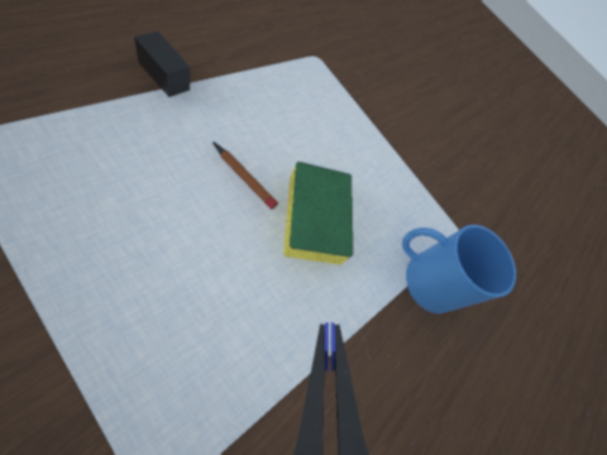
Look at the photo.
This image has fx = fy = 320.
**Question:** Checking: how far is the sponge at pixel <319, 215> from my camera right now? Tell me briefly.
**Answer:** Close to 14.6 in.

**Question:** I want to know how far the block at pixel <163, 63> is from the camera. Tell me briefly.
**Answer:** The camera is 15.4 in from the block at pixel <163, 63>.

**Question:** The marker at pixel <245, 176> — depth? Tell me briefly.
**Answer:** I'd say 15.4 in.

